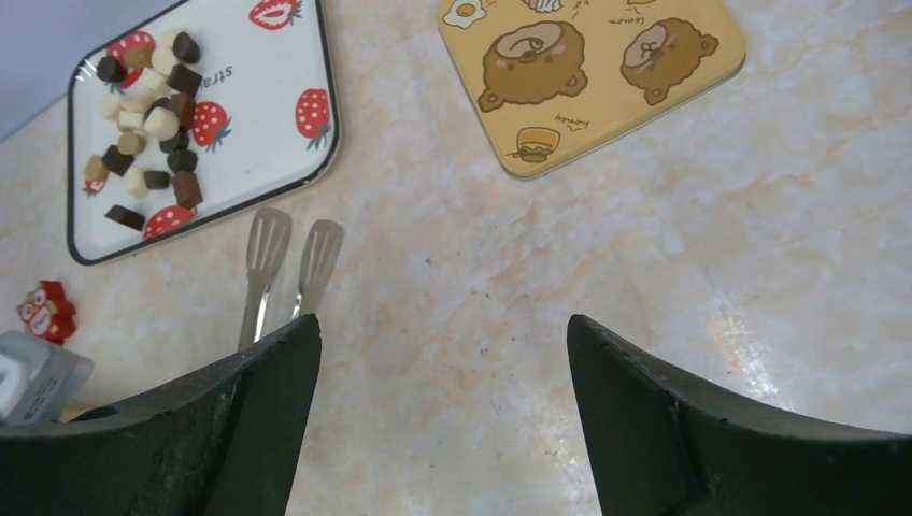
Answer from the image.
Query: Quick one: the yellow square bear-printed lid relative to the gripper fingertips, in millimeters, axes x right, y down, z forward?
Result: (94, -164, 195)
